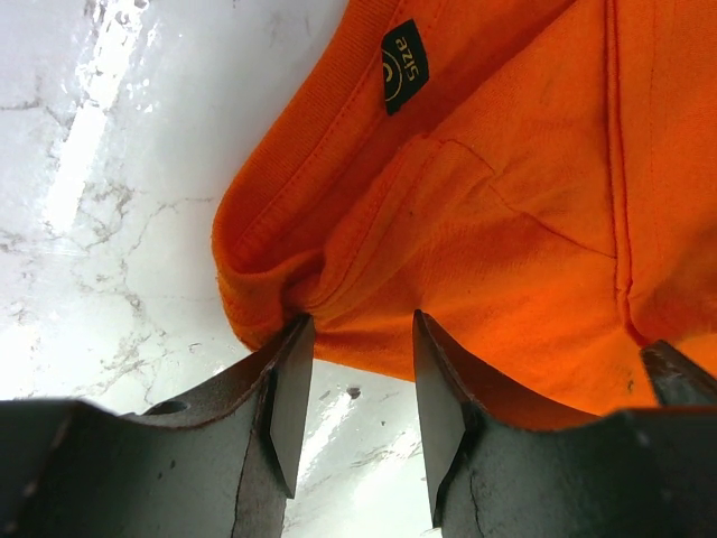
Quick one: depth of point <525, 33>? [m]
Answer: Depth: 0.12 meters.
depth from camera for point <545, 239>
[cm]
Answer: About 15 centimeters.
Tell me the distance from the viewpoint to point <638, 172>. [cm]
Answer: Point <638, 172> sits about 15 centimeters away.
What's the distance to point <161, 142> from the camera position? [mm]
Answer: 112 millimeters, roughly.
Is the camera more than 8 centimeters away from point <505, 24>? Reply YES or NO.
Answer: YES.
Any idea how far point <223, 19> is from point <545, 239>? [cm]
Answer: Around 12 centimeters.
